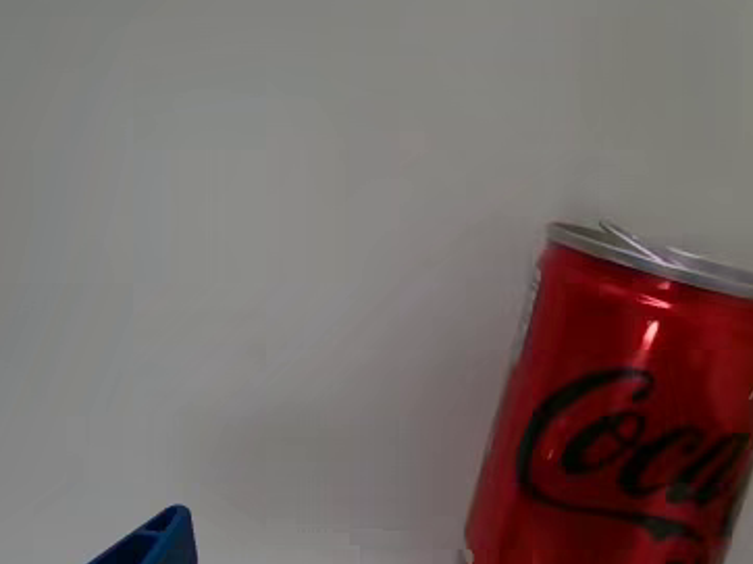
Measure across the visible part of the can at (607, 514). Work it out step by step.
Physical span ≈ 4.9 cm
Endpoints: (479, 478), (727, 549)
Span in pixels = √((727 − 479)² + (549 − 478)²) = 258 px
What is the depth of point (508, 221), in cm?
18.3
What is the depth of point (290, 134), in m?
0.173
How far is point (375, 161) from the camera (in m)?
0.176
